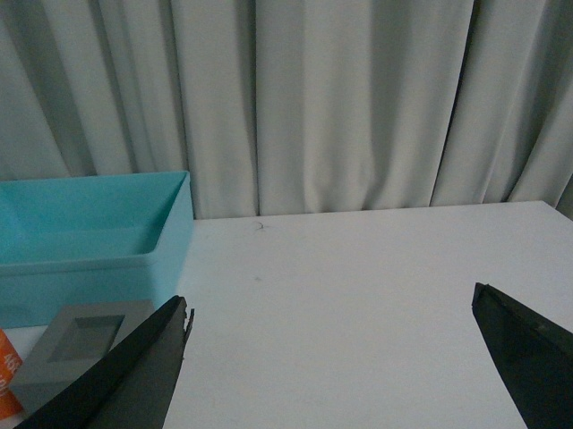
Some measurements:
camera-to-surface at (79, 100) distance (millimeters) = 512
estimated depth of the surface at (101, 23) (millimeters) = 476
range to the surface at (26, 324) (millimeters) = 441
